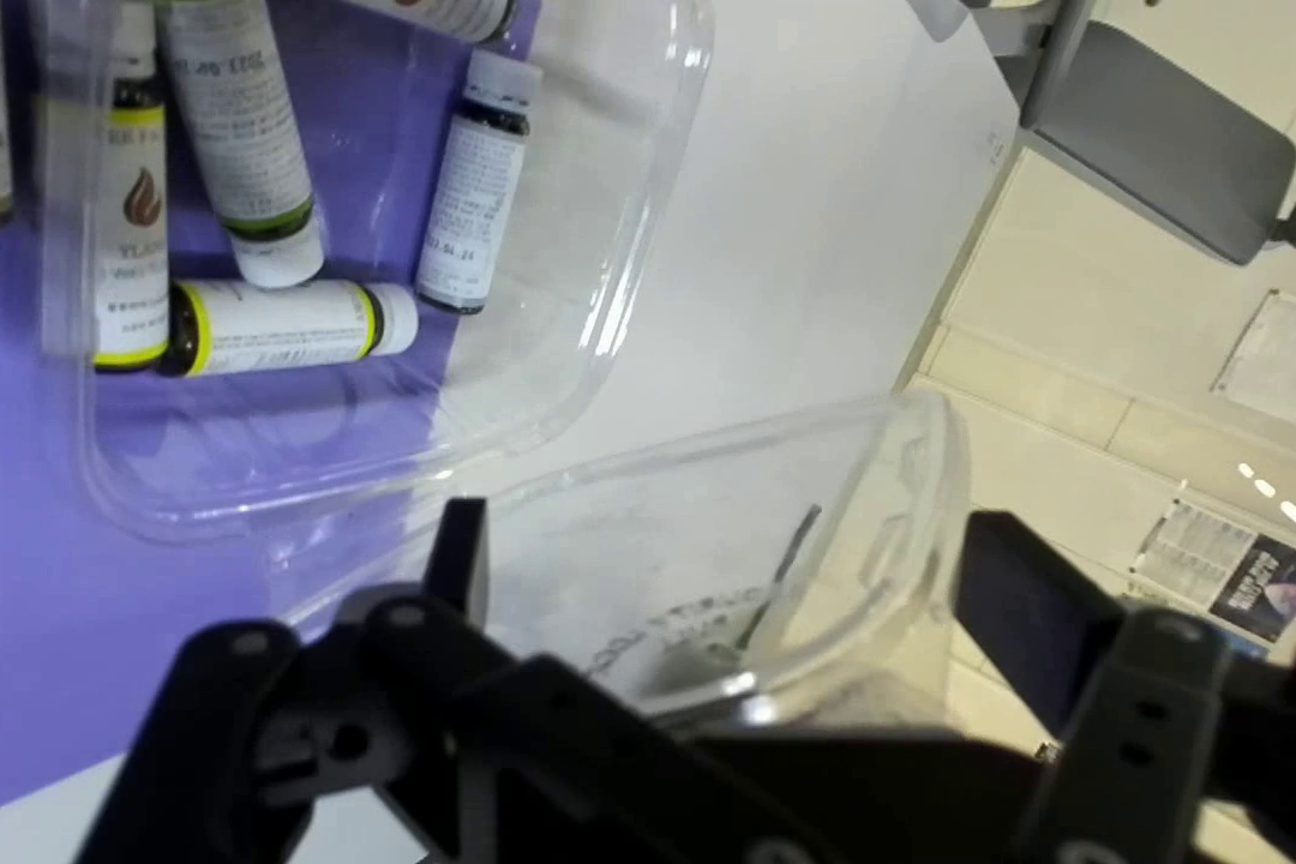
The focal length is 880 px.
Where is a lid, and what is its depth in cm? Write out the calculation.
Location: (503, 85)
Opposite edges: (469, 72), (538, 94)
Size in the image = √((538 - 469)² + (94 - 72)²) = 72 px
Actual size ≈ 2.1 cm
Depth = focal length × actual size / size in the image = 880 × 2.1 / 72 = 25.7 cm
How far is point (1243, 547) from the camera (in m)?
4.059
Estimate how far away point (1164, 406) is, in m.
4.131
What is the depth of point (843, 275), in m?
0.660
